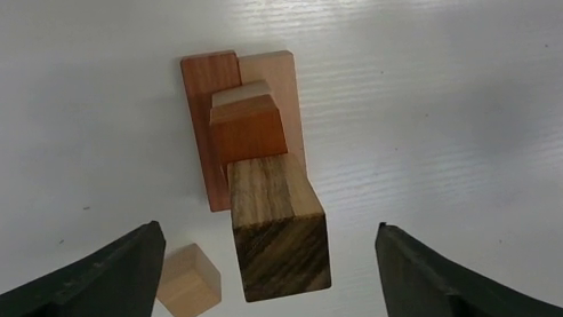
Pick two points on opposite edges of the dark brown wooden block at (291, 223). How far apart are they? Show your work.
True span ≈ 2.9 cm
Edges: (234, 233), (324, 218)
Span in the image = √((324 - 234)² + (233 - 218)²) = 91 px
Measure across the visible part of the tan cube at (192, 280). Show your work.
True span ≈ 3.8 cm
Edges: (163, 303), (213, 264)
Span in the image = √((213 - 163)² + (303 - 264)²) = 63 px
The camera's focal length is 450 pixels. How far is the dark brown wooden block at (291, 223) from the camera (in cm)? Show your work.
Depth = focal length × true span / span in the image = 450 × 2.9 / 91 = 14.3 cm
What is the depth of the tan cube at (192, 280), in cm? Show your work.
Depth = focal length × true span / span in the image = 450 × 3.8 / 63 = 27.1 cm
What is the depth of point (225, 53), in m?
0.235
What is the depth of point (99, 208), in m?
0.268
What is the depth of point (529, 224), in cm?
32.0
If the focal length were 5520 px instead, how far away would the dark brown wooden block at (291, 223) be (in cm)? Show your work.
Depth = focal length × true span / span in the image = 5520 × 2.9 / 91 = 175.9 cm
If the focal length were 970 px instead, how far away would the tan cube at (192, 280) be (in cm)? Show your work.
Depth = focal length × true span / span in the image = 970 × 3.8 / 63 = 58.5 cm
